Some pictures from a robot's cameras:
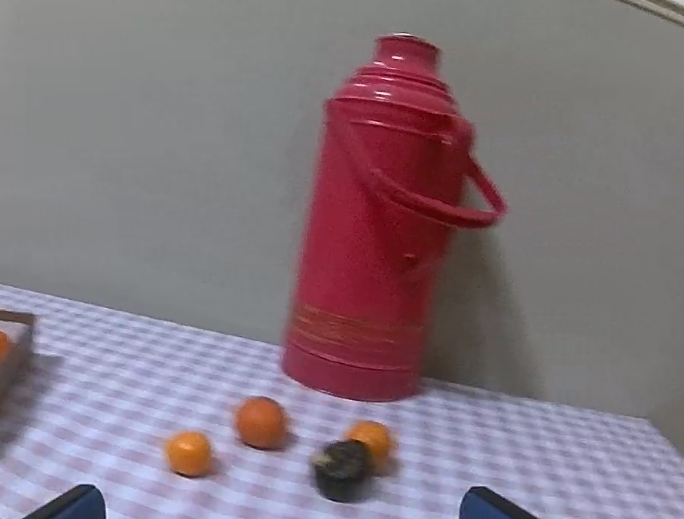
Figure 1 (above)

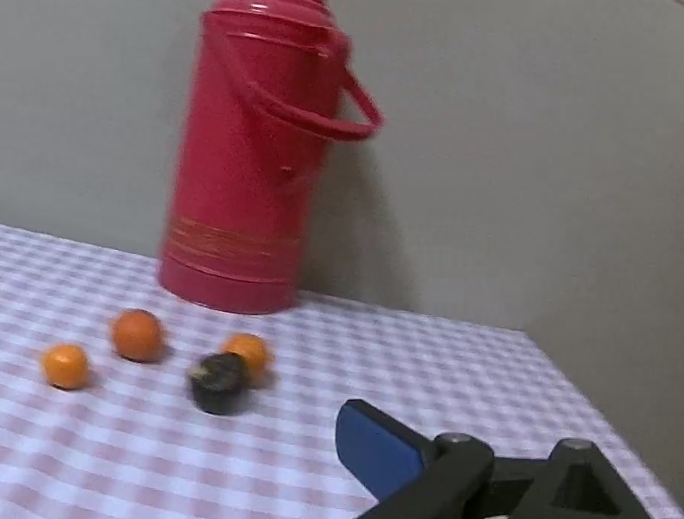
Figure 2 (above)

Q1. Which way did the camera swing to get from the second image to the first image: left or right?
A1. left

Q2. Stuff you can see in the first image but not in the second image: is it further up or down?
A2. up

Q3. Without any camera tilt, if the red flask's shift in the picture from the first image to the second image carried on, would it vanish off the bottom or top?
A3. top

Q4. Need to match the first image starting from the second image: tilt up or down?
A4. up

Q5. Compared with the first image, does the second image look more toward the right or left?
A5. right

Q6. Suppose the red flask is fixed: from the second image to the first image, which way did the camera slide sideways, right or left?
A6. left

